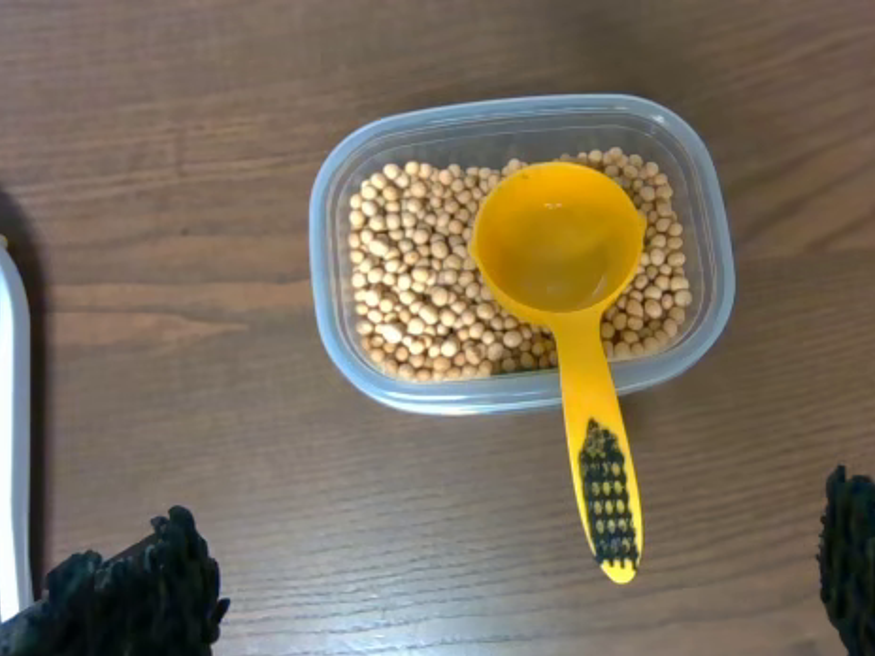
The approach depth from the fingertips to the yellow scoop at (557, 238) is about 17cm.
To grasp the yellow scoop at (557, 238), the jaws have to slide right.
